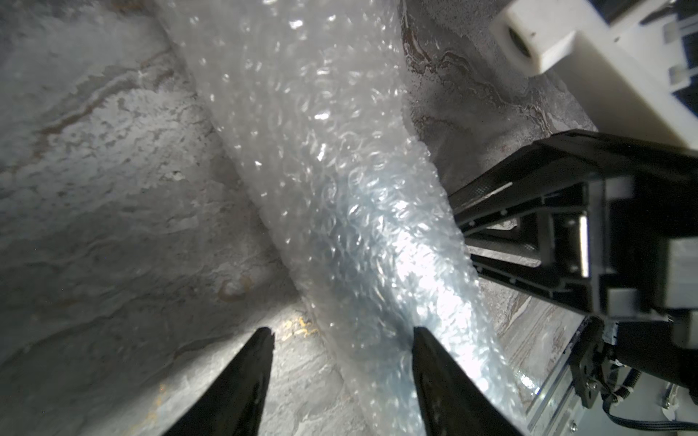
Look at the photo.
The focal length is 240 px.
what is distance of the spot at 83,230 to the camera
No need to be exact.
9 centimeters
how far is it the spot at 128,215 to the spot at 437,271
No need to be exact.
13 centimeters
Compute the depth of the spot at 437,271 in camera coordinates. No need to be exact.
10 centimeters
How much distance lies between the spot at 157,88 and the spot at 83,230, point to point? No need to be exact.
6 centimeters
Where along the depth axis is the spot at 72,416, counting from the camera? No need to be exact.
9 centimeters
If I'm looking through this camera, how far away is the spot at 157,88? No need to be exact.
10 centimeters
